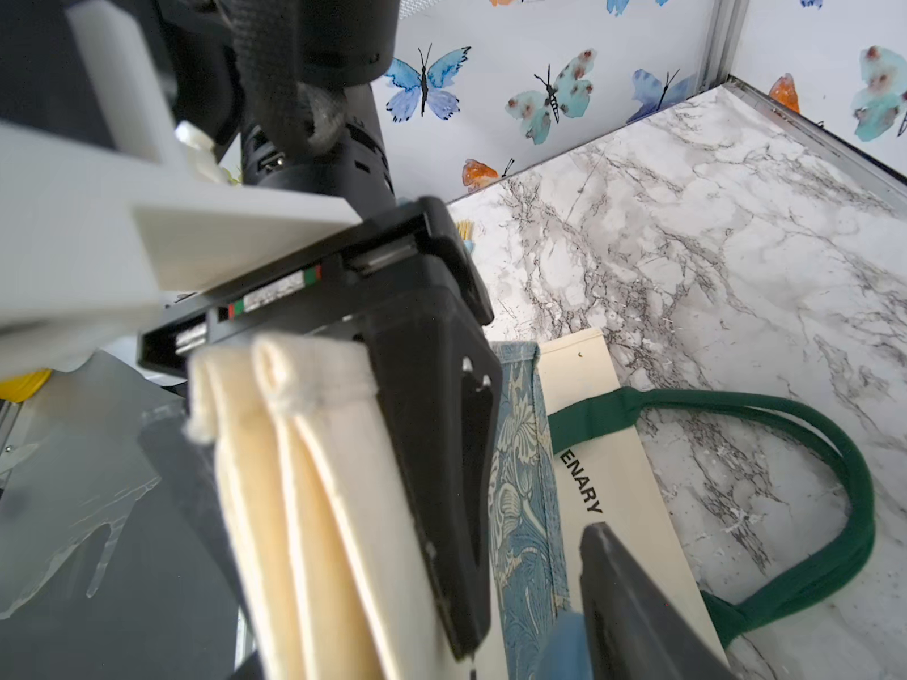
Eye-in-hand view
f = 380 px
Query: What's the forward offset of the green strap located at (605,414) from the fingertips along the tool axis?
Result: 24.8cm
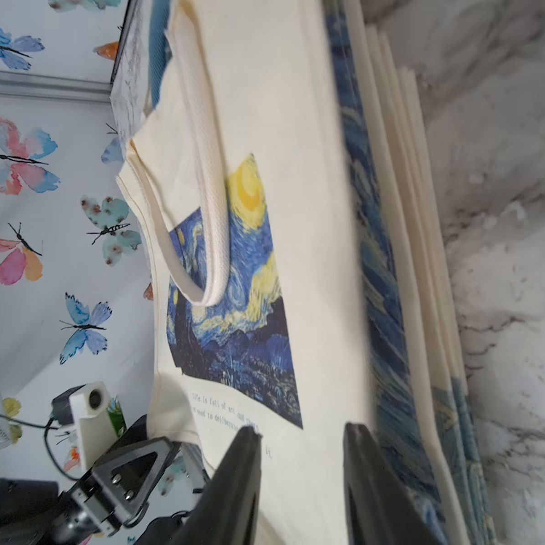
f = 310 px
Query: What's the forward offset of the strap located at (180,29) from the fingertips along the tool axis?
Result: 11.9cm
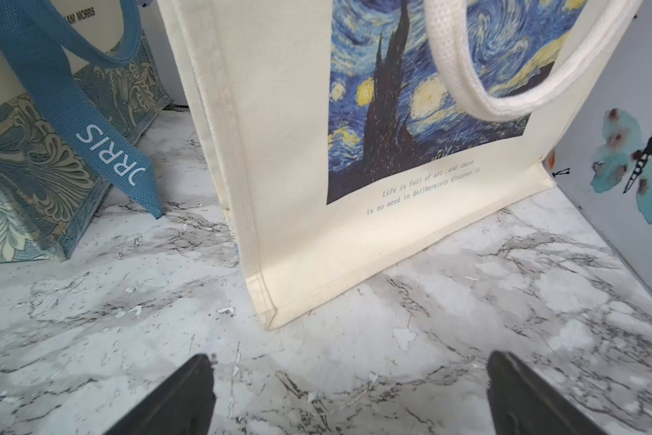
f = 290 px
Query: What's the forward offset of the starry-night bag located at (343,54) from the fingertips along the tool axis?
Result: 8.7cm
